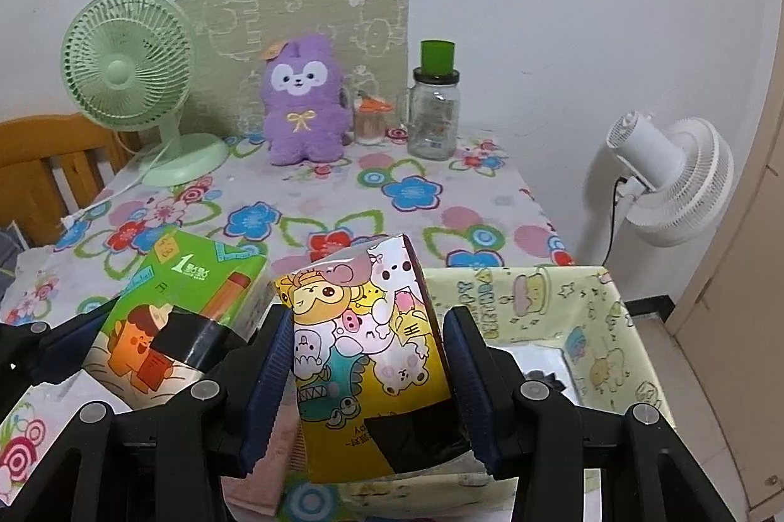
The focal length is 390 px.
How far is it from the green lid at pixel (438, 58) over to the green pack at pixel (183, 310)?
[A] 30.3 centimetres
[B] 17.6 centimetres
[C] 89.7 centimetres
[D] 52.1 centimetres
D
For this image, determine the depth of the yellow tissue pack at pixel (366, 335).
[A] 11.3 centimetres
[B] 21.5 centimetres
A
Before I do anything, I need to know how wide the purple plush toy is.
[A] 12.6 centimetres
[B] 8.0 centimetres
A
Which lies at a shorter distance from the camera: the table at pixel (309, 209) or the pale yellow fabric box?
[A] the table
[B] the pale yellow fabric box
B
depth check: the green fan at pixel (133, 77) vs the purple plush toy, which is farther
[A] the green fan
[B] the purple plush toy
B
